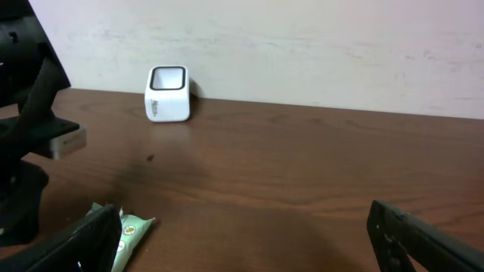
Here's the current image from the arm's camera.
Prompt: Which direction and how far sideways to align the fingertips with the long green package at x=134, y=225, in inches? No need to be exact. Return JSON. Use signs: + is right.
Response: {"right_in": -4}

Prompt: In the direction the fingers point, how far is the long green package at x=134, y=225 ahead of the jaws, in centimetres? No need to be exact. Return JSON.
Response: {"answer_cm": 12}

